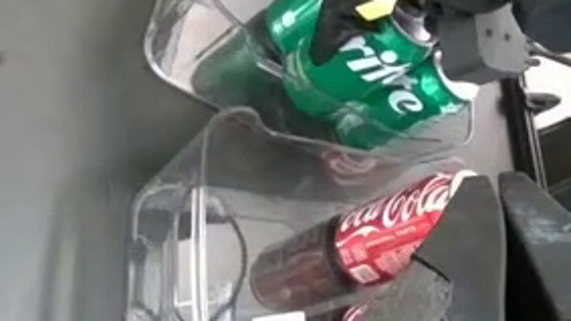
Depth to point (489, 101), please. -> approximately 77.2 centimeters
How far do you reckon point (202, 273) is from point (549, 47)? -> approximately 23.2 centimeters
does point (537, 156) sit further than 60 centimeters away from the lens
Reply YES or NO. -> YES
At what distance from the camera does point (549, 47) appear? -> approximately 36.7 centimeters
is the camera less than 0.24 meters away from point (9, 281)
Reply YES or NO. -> NO
